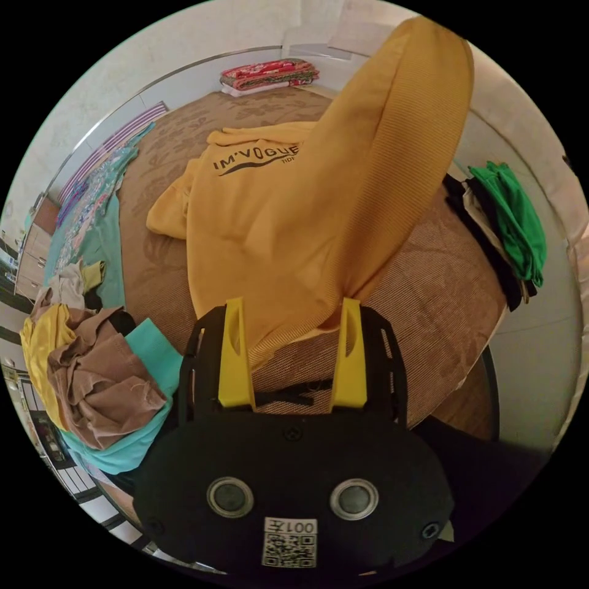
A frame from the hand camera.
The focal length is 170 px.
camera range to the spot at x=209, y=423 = 5 cm
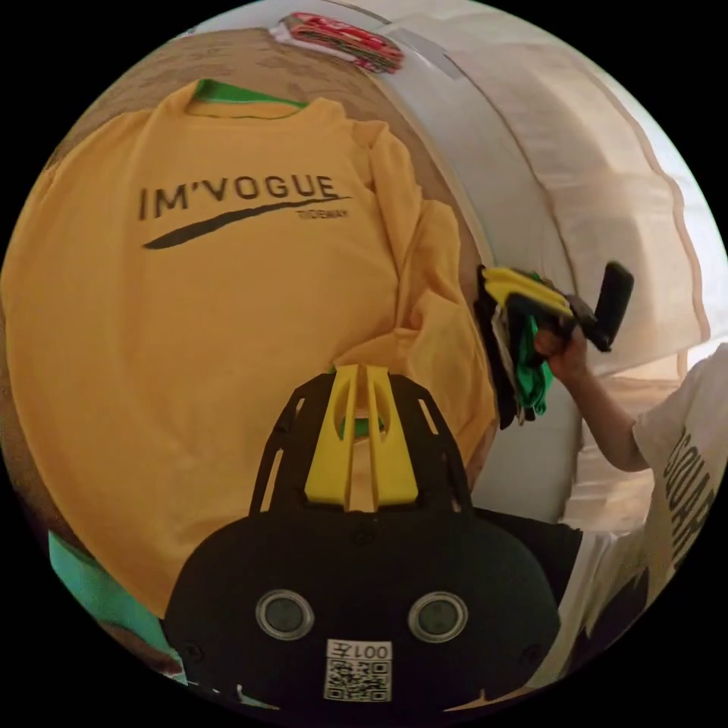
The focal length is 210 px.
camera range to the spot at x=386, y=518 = 5 cm
